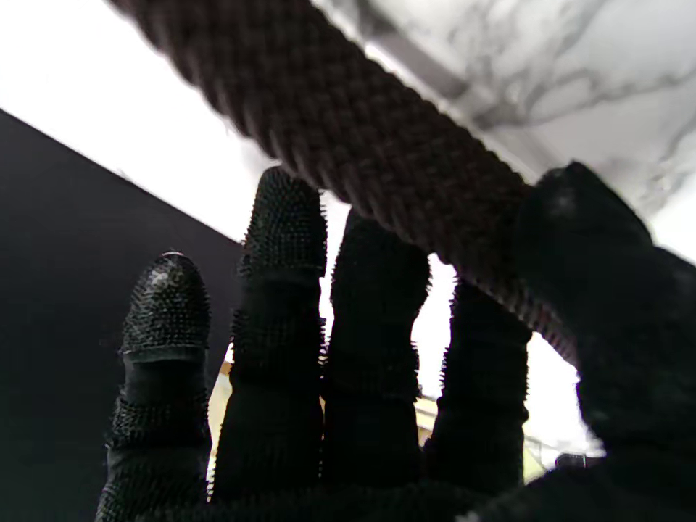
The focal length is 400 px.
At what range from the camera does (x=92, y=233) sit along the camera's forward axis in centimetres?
14.7

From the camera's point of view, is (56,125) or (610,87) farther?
(56,125)

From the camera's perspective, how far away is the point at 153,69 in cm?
10.3

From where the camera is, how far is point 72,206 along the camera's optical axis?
0.144 metres

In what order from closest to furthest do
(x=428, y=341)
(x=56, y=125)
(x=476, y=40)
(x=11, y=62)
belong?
(x=476, y=40)
(x=11, y=62)
(x=56, y=125)
(x=428, y=341)

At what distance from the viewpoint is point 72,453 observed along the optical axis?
5.16 inches

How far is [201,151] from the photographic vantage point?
0.129 meters

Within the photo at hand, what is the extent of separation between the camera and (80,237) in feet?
0.473

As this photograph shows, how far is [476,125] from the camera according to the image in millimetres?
95

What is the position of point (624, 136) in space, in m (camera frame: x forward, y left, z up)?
(0.088, -0.062, 0.028)

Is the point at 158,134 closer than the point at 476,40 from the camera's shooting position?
No

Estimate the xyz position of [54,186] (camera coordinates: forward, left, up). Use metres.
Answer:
(0.141, 0.105, 0.027)

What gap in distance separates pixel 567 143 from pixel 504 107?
0.73 inches

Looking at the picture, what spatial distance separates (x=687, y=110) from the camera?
0.080 metres

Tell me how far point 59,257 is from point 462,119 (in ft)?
0.461

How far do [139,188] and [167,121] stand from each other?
0.051 metres

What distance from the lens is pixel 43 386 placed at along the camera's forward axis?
12.9 centimetres

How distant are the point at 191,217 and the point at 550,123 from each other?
141 millimetres

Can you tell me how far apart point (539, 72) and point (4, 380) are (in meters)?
0.171

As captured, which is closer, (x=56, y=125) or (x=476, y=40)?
(x=476, y=40)

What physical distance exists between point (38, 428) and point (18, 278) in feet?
0.163

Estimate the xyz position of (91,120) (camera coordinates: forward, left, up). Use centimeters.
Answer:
(12.8, 8.3, 4.5)

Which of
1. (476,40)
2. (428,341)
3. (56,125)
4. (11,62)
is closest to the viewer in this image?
(476,40)
